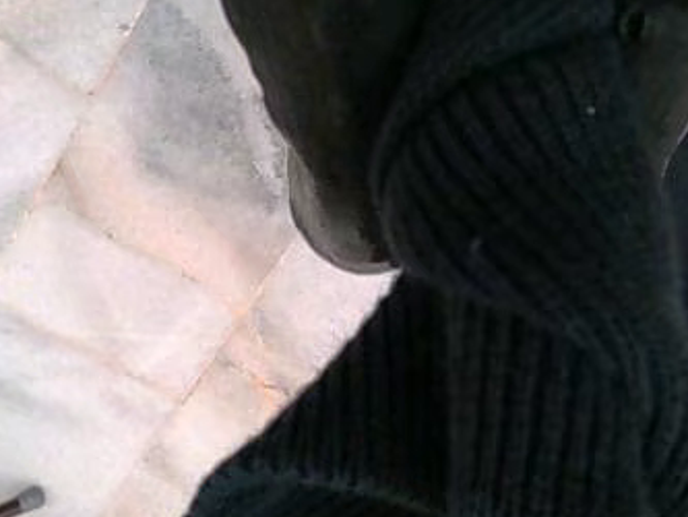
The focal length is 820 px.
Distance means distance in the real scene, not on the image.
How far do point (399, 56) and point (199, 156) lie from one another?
32.03 inches

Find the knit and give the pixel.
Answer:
[534, 379]

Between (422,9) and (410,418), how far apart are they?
33 millimetres

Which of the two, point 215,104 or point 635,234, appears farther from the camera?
point 215,104

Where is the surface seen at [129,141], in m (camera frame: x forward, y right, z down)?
(0.868, -0.215, -0.117)

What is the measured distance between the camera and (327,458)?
6.8 centimetres

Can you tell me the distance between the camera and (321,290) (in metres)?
0.901

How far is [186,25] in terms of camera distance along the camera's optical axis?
0.823 m

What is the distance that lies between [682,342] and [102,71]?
84.9 centimetres

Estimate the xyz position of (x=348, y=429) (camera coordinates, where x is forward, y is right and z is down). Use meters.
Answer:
(0.068, 0.000, 0.014)

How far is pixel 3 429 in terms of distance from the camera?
1003mm

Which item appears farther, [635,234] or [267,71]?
[267,71]

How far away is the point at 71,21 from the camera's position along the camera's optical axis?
83.6 centimetres

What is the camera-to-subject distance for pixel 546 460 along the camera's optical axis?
5.9 centimetres

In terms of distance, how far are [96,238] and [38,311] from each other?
11.4cm

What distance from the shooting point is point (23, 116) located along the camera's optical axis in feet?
2.867

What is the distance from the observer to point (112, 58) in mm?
843

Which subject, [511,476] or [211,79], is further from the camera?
[211,79]
